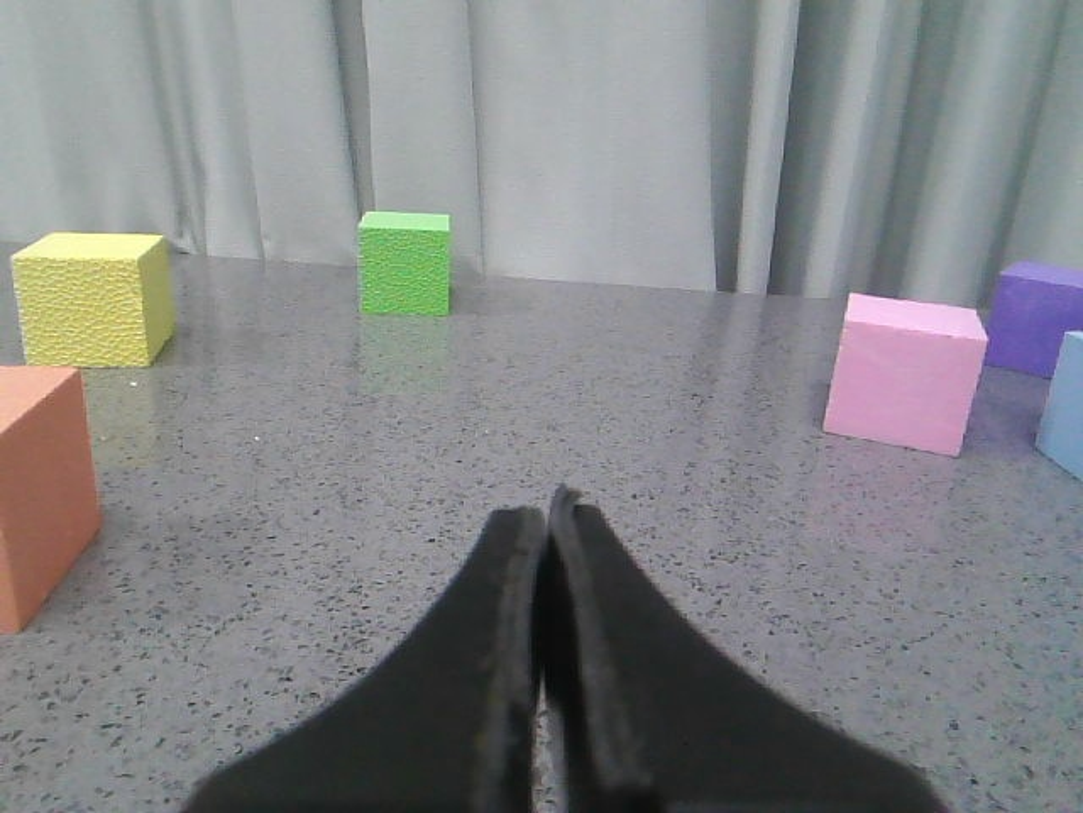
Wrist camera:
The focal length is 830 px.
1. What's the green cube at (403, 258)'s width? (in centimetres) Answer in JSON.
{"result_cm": 6.0}
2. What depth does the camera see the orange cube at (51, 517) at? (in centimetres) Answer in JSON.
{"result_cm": 26.4}
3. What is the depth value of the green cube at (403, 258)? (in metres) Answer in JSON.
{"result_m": 0.559}
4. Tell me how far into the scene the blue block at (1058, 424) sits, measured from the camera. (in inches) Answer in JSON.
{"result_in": 15.8}
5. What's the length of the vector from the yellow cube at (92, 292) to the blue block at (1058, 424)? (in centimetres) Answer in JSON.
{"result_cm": 48.7}
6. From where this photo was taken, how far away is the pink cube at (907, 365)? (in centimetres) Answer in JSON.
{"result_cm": 39.7}
